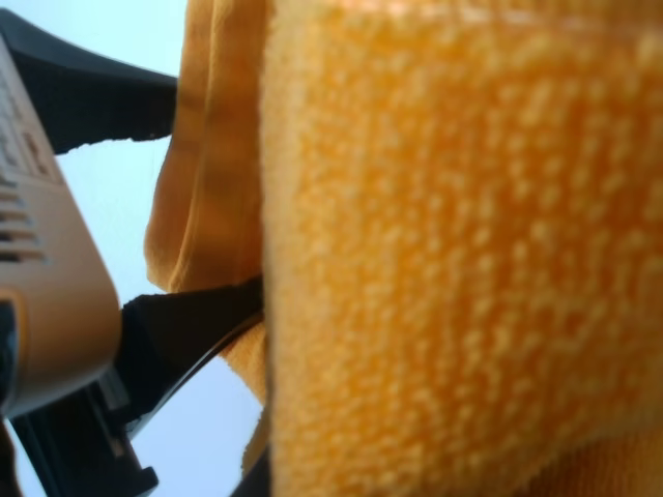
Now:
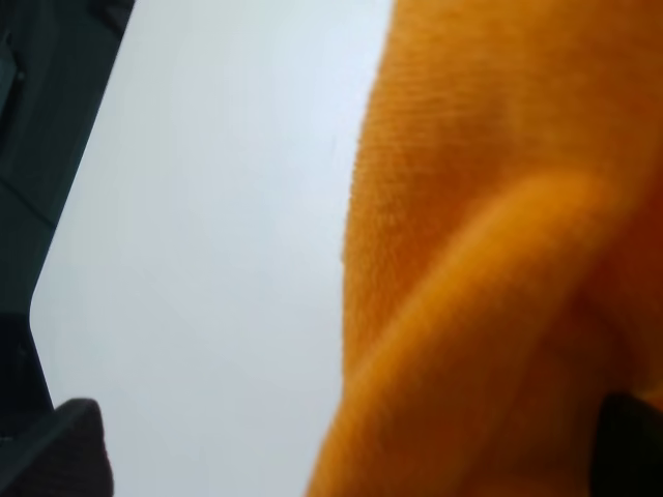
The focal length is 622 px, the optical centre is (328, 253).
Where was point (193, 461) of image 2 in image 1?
out of view
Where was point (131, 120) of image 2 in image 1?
out of view
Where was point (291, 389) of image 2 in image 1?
[159, 444]
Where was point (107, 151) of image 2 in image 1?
out of view
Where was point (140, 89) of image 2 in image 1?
out of view
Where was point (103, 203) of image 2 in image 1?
out of view
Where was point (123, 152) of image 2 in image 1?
out of view
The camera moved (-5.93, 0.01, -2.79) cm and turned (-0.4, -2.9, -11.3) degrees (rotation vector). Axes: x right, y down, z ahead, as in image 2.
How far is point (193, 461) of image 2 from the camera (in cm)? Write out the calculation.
Match in image 1: out of view, so can't triangulate
Depth ~ 38.2 cm
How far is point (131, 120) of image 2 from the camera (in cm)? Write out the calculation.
Match in image 1: out of view, so can't triangulate
Depth ~ 50.3 cm
